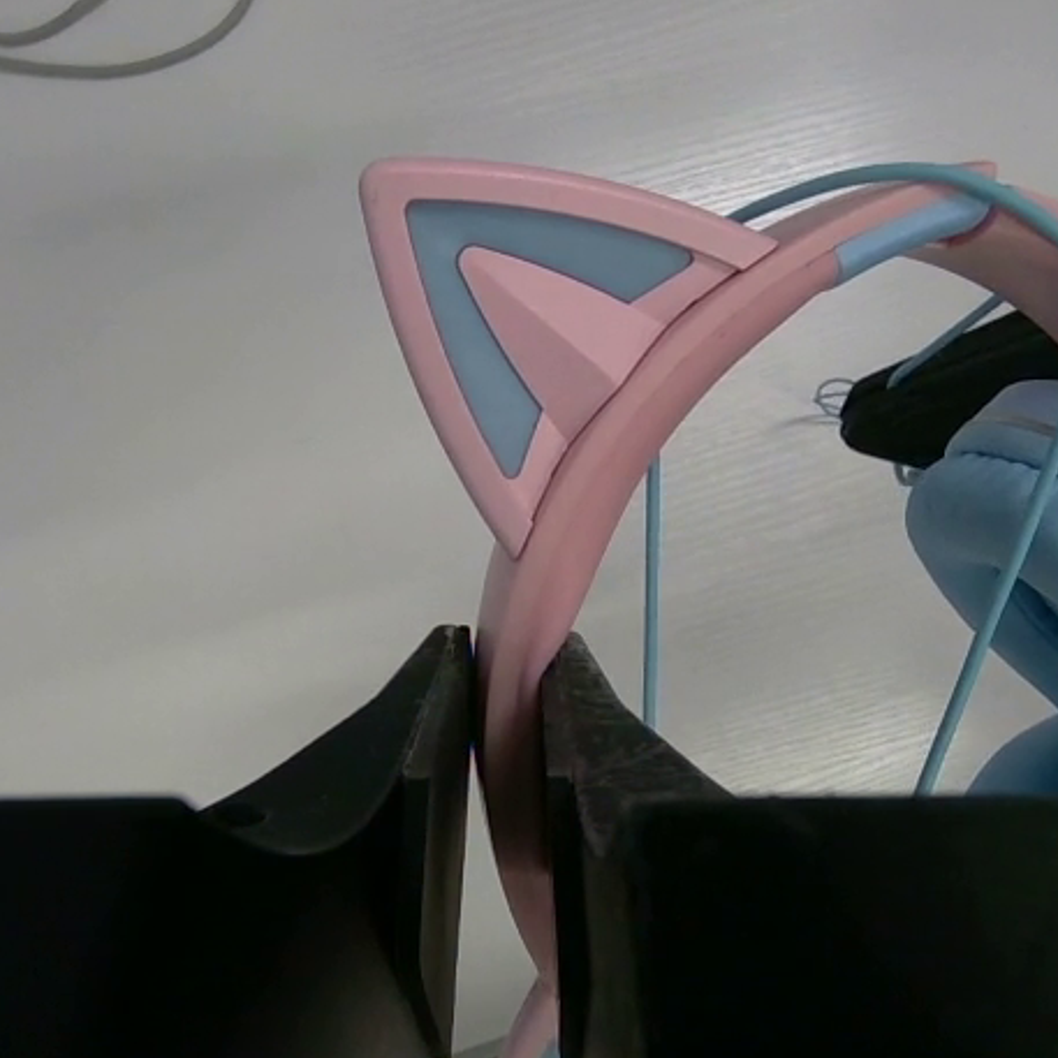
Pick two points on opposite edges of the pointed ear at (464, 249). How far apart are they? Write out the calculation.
Actual size ≈ 3.9 cm
Endpoints: (368, 169), (623, 381)
Size in the image = √((623 - 368)² + (381 - 169)²) = 332 px
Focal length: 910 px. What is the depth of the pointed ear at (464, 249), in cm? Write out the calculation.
Depth = focal length × actual size / size in the image = 910 × 3.9 / 332 = 10.7 cm
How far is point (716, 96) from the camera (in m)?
0.392
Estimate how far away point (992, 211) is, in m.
0.118
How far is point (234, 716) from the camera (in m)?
0.383
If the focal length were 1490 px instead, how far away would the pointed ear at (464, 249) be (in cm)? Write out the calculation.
Depth = focal length × actual size / size in the image = 1490 × 3.9 / 332 = 17.5 cm
